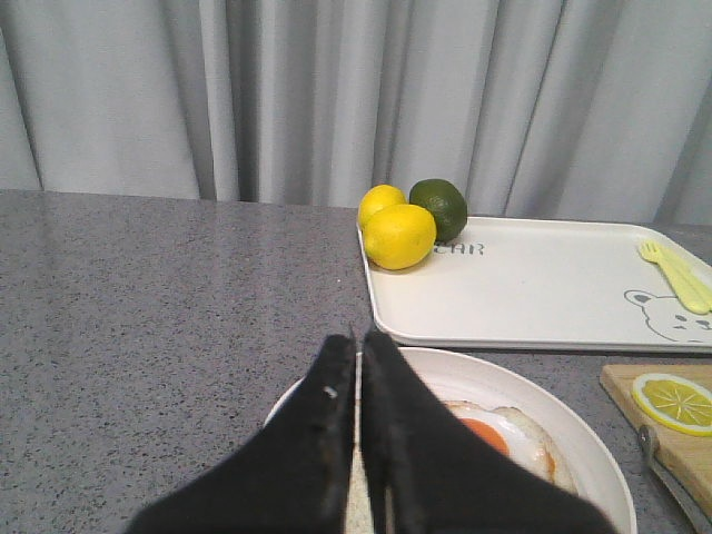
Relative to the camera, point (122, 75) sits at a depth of 638 mm.
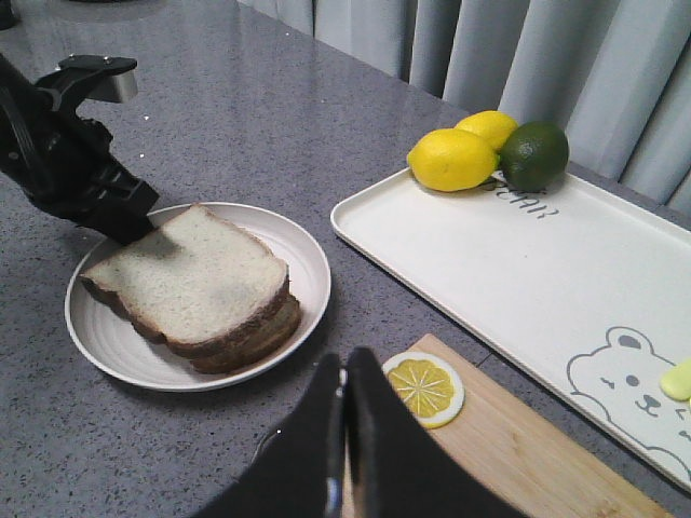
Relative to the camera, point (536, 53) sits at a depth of 623 mm.
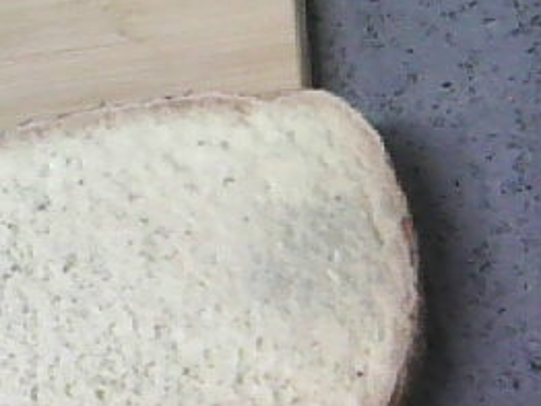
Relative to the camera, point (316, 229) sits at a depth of 244 mm.
